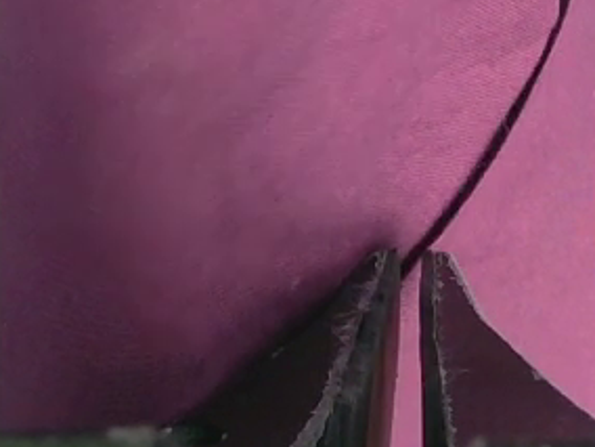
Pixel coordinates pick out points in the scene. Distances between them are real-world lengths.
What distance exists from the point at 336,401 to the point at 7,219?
3.8cm

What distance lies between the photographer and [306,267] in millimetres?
130

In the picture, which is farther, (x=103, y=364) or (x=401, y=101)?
(x=401, y=101)

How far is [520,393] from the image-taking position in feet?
0.27

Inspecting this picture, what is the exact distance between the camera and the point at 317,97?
0.12 meters

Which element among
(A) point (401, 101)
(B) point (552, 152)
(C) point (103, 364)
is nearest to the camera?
(C) point (103, 364)

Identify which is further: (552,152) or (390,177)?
(552,152)

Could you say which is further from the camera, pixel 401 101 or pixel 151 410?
pixel 401 101

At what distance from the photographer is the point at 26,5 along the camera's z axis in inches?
3.17

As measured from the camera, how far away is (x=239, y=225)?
0.11 metres

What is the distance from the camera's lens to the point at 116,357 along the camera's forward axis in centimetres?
10.5

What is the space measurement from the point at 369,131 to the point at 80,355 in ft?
0.18

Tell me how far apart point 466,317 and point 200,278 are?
0.04 meters

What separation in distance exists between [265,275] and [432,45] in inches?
1.93

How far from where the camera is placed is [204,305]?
11.3cm

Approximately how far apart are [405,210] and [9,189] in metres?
0.08

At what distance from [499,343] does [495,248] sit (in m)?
0.09

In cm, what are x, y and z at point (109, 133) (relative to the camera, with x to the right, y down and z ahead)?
(-2.0, -1.0, 9.3)

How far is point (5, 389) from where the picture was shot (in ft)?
0.32

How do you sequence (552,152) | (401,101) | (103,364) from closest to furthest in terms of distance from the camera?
(103,364), (401,101), (552,152)

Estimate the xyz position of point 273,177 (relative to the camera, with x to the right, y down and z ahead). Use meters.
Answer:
(-0.003, -0.007, 0.117)

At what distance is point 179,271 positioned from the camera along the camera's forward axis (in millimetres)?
108

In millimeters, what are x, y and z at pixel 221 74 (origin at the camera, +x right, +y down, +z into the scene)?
(-9, -18, 102)
